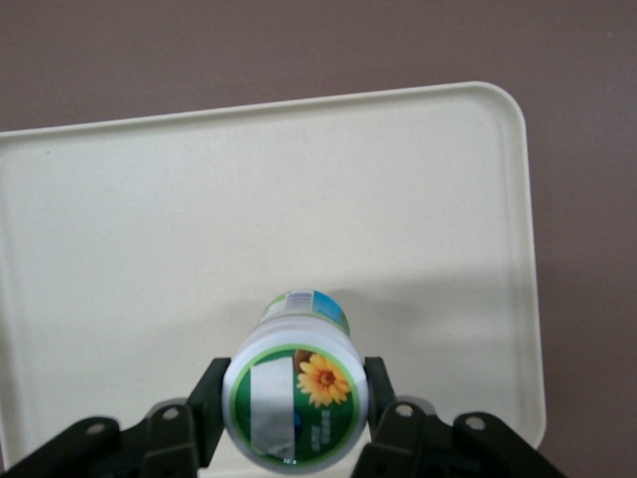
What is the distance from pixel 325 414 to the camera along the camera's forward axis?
0.431 ft

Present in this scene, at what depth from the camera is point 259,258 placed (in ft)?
0.90

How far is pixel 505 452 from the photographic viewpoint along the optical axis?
87 millimetres

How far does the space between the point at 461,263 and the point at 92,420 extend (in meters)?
0.24

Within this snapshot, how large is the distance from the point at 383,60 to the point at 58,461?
0.27 m

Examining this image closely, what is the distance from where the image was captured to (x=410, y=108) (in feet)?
0.87

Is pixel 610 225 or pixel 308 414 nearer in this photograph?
pixel 308 414

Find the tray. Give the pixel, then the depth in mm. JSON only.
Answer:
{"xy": [150, 230], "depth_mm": 275}

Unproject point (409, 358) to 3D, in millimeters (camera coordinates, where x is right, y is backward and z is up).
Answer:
(62, -277, -86)

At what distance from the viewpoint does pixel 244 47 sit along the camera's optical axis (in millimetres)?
267

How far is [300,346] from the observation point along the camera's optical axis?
13.2 cm

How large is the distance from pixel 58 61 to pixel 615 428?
19.01 inches

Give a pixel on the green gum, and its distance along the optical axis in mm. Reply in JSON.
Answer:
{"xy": [297, 402], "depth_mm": 131}

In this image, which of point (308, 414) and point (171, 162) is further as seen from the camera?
point (171, 162)

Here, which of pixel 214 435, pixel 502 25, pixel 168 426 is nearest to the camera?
pixel 168 426

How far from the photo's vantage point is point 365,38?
0.872ft

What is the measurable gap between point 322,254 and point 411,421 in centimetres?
17.9

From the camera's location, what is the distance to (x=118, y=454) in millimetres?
97

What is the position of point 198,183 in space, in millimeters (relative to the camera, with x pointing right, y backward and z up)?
(-89, -272, 40)
